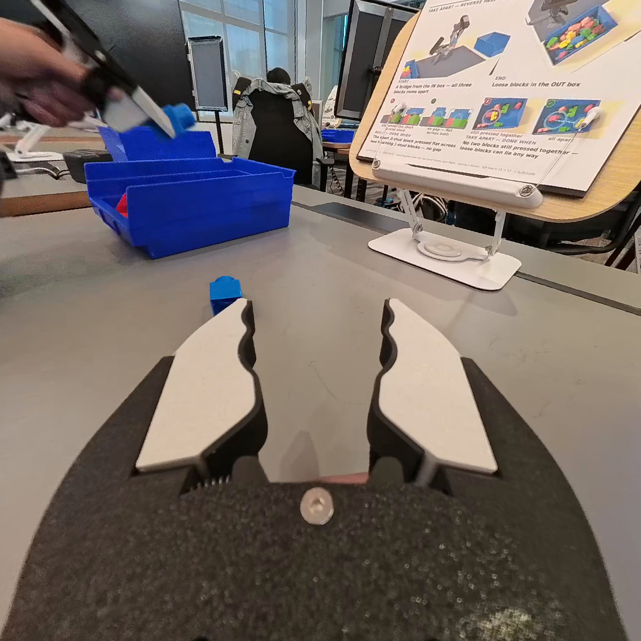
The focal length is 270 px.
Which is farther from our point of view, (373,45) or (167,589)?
(373,45)

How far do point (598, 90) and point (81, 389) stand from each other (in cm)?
54.5

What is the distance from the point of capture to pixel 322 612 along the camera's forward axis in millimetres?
38

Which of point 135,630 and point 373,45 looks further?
point 373,45

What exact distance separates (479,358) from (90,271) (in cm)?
48.8

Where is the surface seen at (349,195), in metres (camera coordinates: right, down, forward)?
(0.341, -1.458, 3.135)

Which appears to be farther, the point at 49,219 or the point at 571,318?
the point at 49,219

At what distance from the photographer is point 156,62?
3.02 metres

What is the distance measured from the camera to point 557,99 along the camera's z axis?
284 mm

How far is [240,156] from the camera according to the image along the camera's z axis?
163.8 centimetres

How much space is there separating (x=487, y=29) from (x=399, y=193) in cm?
19.8

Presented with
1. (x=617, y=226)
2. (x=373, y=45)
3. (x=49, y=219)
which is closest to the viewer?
(x=49, y=219)

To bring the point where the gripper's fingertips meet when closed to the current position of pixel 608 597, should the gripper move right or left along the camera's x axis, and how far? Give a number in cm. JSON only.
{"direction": "right", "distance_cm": 4.6}

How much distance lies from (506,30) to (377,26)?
875 millimetres

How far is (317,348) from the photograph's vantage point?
0.27 meters

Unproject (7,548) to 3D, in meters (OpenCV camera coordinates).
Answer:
(-0.157, 0.114, 0.135)

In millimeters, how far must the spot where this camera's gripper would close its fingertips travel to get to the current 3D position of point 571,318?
363

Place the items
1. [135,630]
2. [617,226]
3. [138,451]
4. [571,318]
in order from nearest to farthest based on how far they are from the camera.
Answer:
1. [135,630]
2. [138,451]
3. [571,318]
4. [617,226]

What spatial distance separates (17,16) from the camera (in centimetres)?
228.2

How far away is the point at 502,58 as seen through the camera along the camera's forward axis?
1.033 feet

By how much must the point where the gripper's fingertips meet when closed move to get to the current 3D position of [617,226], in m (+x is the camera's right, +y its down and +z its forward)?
(1.414, -0.439, 1.136)

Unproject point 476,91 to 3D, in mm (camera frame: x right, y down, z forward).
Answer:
(190, -280, 329)

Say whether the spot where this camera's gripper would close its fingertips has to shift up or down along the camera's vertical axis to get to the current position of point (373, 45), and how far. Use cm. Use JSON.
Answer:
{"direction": "up", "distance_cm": 94.6}

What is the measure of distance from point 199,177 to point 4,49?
315 mm

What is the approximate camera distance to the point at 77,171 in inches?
24.76

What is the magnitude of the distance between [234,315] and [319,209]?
624 millimetres

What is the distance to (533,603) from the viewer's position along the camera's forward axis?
39mm
